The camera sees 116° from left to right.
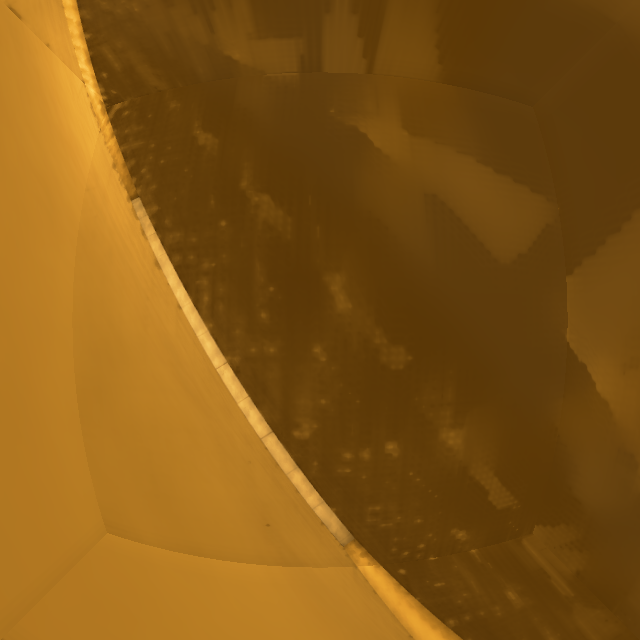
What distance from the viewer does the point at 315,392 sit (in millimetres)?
160

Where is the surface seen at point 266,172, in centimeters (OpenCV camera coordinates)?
(-1.4, -3.8, 7.4)

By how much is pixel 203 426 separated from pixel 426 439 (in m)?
0.368

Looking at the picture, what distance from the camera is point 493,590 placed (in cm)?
9.2

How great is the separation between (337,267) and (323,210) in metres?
0.014

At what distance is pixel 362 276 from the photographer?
0.207 feet

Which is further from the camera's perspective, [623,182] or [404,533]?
[404,533]

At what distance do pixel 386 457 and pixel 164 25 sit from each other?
19.3 centimetres

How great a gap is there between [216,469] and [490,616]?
0.281m

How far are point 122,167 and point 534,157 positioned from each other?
3.412m

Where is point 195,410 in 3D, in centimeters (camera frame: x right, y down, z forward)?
(-17.0, 12.3, 39.5)

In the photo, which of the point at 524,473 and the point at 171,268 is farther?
the point at 171,268

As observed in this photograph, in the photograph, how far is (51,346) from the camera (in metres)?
0.105

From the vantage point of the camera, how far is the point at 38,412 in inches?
2.88

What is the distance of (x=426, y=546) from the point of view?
0.488 ft

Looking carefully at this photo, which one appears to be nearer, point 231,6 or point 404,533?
point 231,6

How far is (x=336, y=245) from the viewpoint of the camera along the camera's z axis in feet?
0.214

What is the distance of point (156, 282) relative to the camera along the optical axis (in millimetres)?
1034

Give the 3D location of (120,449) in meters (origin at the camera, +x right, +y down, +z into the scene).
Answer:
(-0.096, 0.062, 0.121)

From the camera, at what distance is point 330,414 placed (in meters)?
0.159

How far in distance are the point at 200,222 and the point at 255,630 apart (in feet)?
0.788

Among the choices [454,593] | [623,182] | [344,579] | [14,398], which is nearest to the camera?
[623,182]

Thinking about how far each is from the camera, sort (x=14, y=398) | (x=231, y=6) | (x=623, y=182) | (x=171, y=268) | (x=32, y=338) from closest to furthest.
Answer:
(x=623, y=182) → (x=231, y=6) → (x=14, y=398) → (x=32, y=338) → (x=171, y=268)
